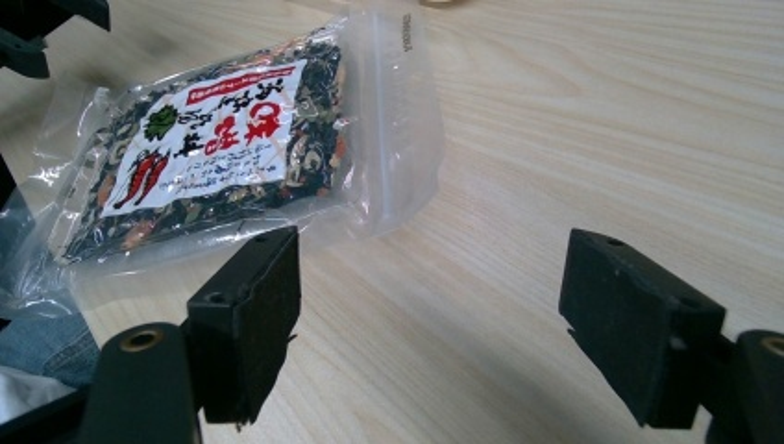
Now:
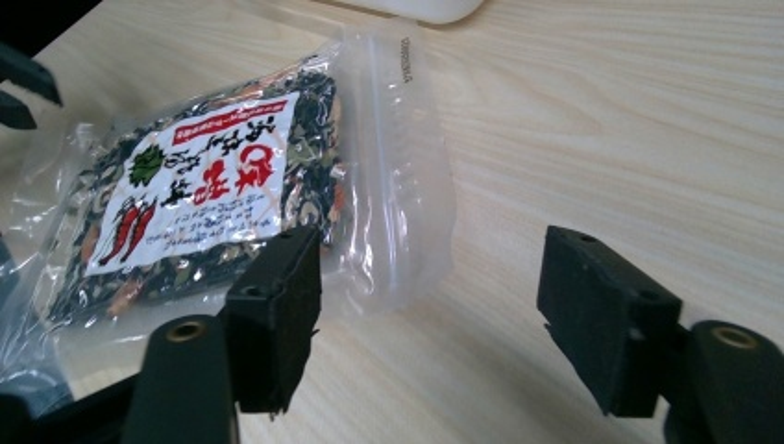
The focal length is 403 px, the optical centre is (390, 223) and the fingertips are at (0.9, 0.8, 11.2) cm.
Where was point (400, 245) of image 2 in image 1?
[392, 184]
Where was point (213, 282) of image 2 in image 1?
[222, 218]
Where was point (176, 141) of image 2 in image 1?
[189, 101]
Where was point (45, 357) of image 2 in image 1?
[61, 289]
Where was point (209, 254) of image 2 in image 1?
[218, 195]
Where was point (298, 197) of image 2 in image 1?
[302, 146]
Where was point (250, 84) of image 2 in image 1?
[261, 52]
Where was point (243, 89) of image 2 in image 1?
[253, 57]
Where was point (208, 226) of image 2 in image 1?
[217, 172]
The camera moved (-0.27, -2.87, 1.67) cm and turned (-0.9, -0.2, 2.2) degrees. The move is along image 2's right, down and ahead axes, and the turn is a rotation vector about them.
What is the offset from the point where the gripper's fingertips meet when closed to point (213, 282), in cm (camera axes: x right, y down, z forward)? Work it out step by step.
Same point in image 1: (222, 218)
Lens distortion: small
Without the rotation = (222, 218) rotated by (0.9, 0.2, -2.2) degrees = (223, 218)
Disparity in y = 218 - 282 = -64 px
Pixels from centre = 218 - 223 = -5 px
Depth = (focal length * move down - pixels from centre * move ahead) / disparity = (403 * (-2.87) - (-5) * 1.67) / (-64) = (-1156.61 - (-8.35)) / (-64) = -1148.26 / (-64) = 17.9 cm
Right of the camera = (x - centre x) * depth / focal length = (213 - 390) * 17.9 / 403 = -7.9 cm
Down from the camera = (y - centre y) * depth / focal length = (282 - 223) * 17.9 / 403 = 2.6 cm
From the fingertips = (right, down, depth) - fingertips = (-7.9, 2.6, 17.9) - (0.9, 0.8, 11.2) = (-8.8, 1.8, 6.7) cm
Between the fingers? no
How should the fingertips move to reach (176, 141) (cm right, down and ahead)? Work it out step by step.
Same point in image 1: (189, 101)
Lens distortion: small
Without the rotation = (189, 101) rotated by (0.9, 0.2, -2.2) degrees = (185, 102)
Disparity in y = 102 - 141 = -39 px
Pixels from centre = 102 - 223 = -121 px
Depth = (focal length * move down - pixels from centre * move ahead) / disparity = (403 * (-2.87) - (-121) * 1.67) / (-39) = (-1156.61 - (-202.07)) / (-39) = -954.54 / (-39) = 24.5 cm
Right of the camera = (x - centre x) * depth / focal length = (176 - 390) * 24.5 / 403 = -13.0 cm
Down from the camera = (y - centre y) * depth / focal length = (141 - 223) * 24.5 / 403 = -5.0 cm
From the fingertips = (right, down, depth) - fingertips = (-13.0, -5.0, 24.5) - (0.9, 0.8, 11.2) = (-13.9, -5.8, 13.3) cm
Between the fingers? no
